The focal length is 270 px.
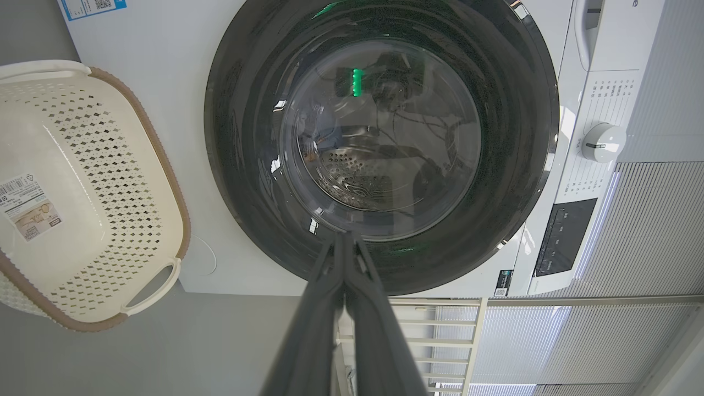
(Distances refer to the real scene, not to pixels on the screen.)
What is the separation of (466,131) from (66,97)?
1.691 feet

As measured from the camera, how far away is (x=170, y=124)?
395 millimetres

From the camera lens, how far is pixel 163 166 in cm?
40.2

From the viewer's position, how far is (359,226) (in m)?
0.446

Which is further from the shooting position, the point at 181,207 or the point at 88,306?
the point at 181,207

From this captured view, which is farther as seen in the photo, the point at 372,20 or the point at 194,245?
the point at 194,245

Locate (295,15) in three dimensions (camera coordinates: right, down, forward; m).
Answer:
(-0.059, -0.193, 0.290)

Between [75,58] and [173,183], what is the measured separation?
23.1 centimetres

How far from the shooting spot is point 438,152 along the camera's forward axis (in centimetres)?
38.5

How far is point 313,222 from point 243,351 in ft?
2.004

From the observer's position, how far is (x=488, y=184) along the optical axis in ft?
1.180

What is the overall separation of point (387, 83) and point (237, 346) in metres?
0.796

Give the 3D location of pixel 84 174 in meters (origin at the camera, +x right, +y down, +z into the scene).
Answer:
(-0.400, -0.025, 0.388)

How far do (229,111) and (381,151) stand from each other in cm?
21.6

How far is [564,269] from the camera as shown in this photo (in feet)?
1.391

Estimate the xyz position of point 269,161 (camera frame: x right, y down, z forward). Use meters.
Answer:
(-0.116, -0.042, 0.385)

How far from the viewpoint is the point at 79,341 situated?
0.362 m

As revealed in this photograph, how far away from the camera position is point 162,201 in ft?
1.379

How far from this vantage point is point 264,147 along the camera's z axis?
1.227ft

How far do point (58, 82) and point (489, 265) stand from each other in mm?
627

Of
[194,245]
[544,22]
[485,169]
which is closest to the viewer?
[544,22]

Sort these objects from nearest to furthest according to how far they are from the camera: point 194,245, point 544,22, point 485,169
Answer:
point 544,22 → point 485,169 → point 194,245
